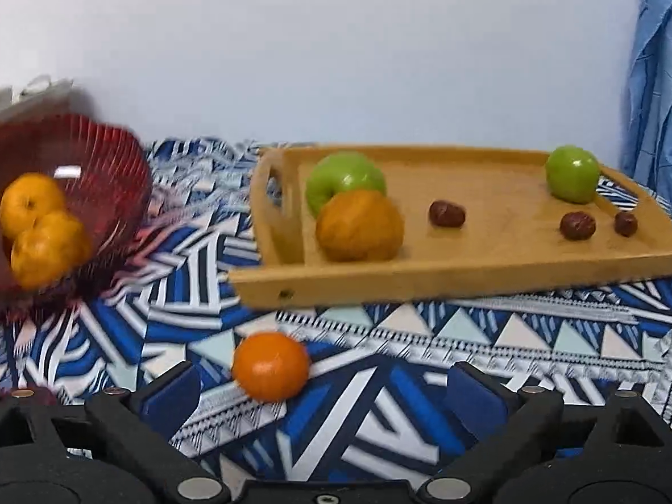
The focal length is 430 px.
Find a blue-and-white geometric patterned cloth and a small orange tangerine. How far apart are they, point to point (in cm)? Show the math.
Blue-and-white geometric patterned cloth: pixel (371, 416), depth: about 18.3 cm
Small orange tangerine: pixel (270, 367), depth: about 18.1 cm
Gap in the image plane: about 5.1 cm
Depth gap = 18.3 - 18.1 = 0.2 cm
Total distance = sqrt(gap in the image plane^2 + depth gap^2) = sqrt(5.1^2 + 0.2^2) = 5.1 cm
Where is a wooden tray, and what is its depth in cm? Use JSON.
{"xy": [504, 218], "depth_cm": 32.7}
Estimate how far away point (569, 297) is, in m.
0.248
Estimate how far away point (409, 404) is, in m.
0.188
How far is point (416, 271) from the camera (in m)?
0.231
